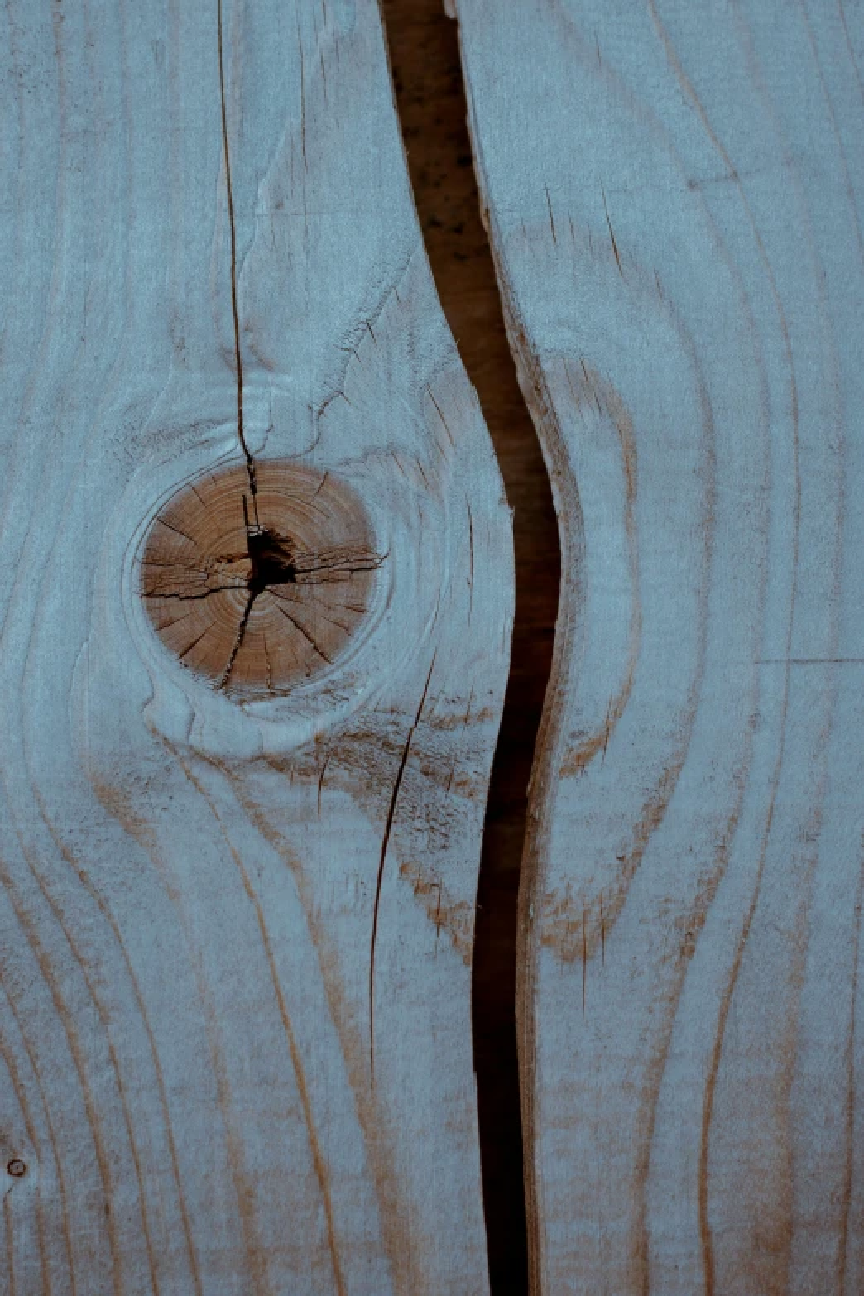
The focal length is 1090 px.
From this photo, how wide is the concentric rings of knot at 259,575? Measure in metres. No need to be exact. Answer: 0.03 m.
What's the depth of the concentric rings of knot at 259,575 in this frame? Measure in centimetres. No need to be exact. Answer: 14 cm.
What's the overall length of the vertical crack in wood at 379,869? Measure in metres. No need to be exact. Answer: 0.06 m.
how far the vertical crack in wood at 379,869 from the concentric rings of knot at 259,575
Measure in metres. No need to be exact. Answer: 0.04 m.
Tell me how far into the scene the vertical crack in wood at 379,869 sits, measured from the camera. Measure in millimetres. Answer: 142 mm.
